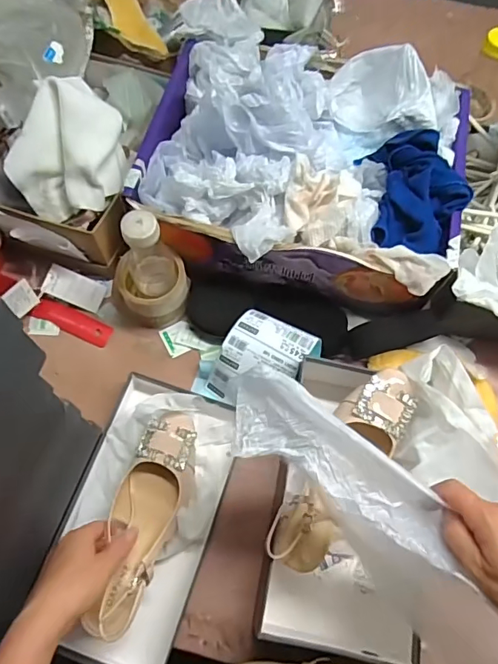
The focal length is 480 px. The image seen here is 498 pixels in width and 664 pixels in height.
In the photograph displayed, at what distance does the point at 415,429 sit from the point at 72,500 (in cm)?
39.3

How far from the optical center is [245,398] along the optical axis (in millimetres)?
433

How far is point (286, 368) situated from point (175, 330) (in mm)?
173

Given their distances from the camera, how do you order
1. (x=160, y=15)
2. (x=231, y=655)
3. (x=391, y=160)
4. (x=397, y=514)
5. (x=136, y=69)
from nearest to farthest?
(x=397, y=514) < (x=231, y=655) < (x=391, y=160) < (x=136, y=69) < (x=160, y=15)

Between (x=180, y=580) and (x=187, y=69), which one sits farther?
(x=187, y=69)

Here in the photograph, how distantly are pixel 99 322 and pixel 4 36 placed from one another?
0.380 meters

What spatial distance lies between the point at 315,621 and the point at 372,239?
45.4 centimetres

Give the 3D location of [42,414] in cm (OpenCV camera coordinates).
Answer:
(-16.6, 6.7, 38.8)

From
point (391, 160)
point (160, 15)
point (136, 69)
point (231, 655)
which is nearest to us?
point (231, 655)

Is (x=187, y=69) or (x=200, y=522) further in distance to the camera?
(x=187, y=69)

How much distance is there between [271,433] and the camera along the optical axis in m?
0.423

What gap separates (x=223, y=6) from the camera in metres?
0.663

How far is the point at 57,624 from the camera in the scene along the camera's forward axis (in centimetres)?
39.0

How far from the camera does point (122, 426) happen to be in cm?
58.7

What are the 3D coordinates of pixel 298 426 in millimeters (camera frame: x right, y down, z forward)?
(43, 82, 416)

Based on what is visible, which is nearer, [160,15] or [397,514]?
[397,514]

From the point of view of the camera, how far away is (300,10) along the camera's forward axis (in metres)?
0.796

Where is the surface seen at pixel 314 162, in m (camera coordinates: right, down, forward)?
(0.084, -0.217, 0.618)

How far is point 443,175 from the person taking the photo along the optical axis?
58.4 centimetres

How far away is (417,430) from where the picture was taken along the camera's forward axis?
1.778 feet

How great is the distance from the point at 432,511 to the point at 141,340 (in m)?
0.424

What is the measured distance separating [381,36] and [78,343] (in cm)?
90.2

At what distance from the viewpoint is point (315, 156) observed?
612 mm
